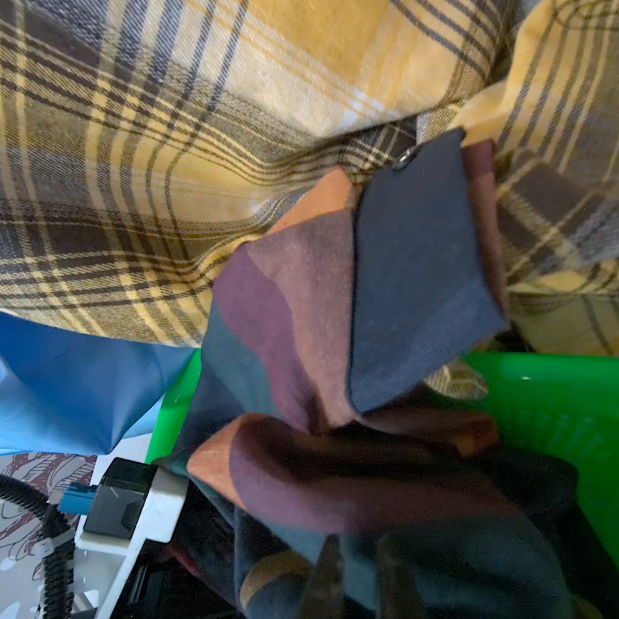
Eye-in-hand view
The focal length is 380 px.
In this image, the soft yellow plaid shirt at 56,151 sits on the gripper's left.
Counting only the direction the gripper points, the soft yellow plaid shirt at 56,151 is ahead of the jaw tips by 14.8 cm.
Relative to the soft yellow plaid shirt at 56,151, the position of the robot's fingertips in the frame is lower.
